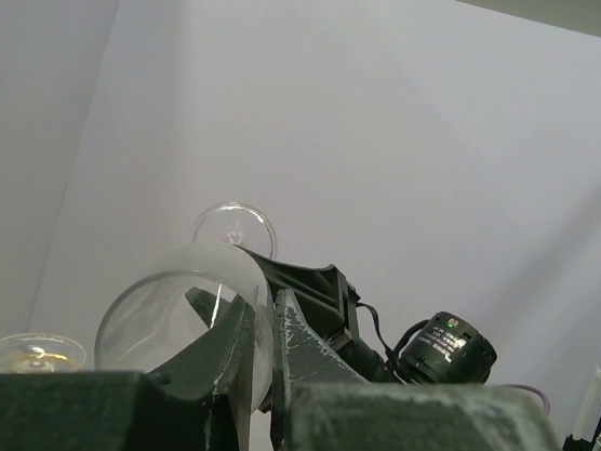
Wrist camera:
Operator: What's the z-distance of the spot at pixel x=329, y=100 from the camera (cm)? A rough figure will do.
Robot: 75 centimeters.
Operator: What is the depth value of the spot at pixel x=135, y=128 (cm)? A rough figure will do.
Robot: 83 centimeters.
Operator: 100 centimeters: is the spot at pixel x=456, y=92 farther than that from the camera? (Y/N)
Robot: N.
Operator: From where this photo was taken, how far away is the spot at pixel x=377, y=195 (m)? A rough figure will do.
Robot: 0.73 meters.
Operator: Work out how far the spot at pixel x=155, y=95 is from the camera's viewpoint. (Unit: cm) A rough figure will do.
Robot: 82 centimeters.
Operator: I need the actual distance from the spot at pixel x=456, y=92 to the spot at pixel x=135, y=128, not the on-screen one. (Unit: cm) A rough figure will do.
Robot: 60 centimeters.
